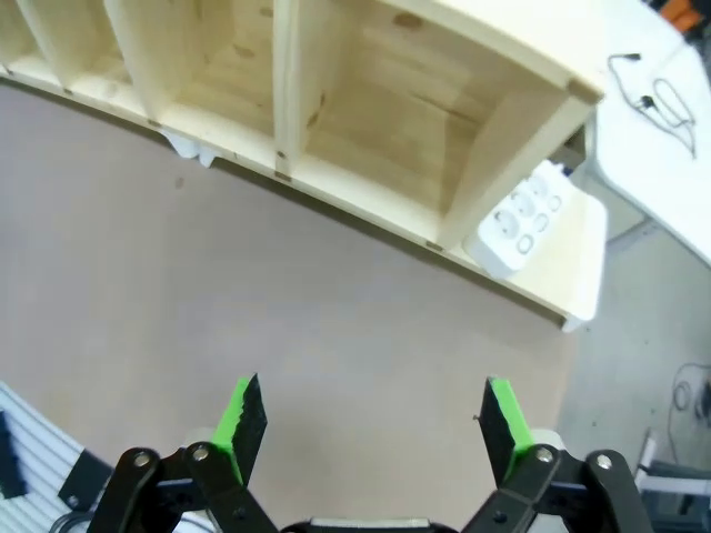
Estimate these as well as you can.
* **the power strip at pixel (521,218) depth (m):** 0.452
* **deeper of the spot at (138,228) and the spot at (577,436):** spot at (577,436)
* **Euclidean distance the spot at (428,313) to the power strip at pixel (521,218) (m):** 0.164
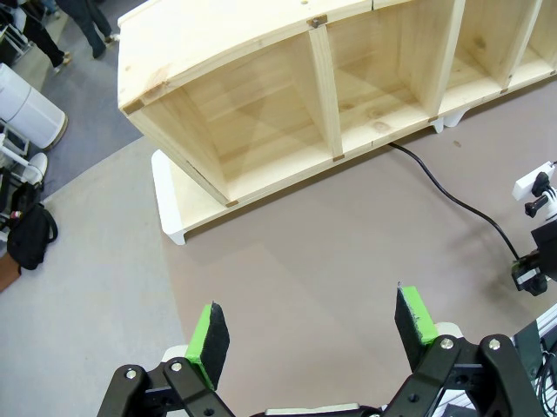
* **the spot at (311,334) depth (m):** 0.481
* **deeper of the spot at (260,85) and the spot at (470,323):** spot at (260,85)
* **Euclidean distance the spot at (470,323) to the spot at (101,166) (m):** 2.165
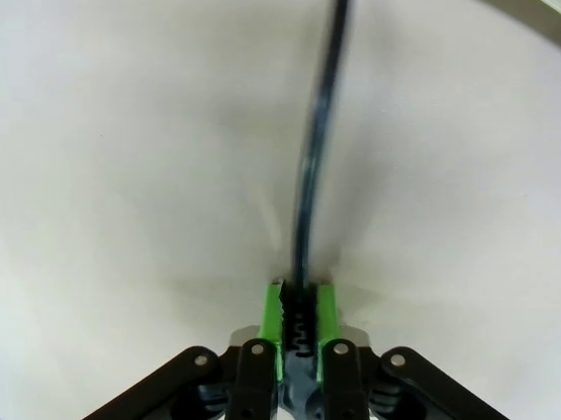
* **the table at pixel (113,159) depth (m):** 0.142
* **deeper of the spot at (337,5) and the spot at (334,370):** spot at (337,5)
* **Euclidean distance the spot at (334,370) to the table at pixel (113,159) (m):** 0.117
